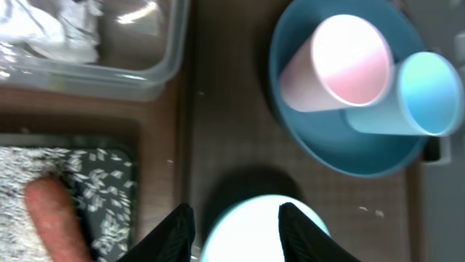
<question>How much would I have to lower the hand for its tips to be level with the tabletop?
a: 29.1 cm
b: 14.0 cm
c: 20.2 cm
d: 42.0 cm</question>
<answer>b</answer>
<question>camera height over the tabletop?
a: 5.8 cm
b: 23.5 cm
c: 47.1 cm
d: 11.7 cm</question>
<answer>b</answer>
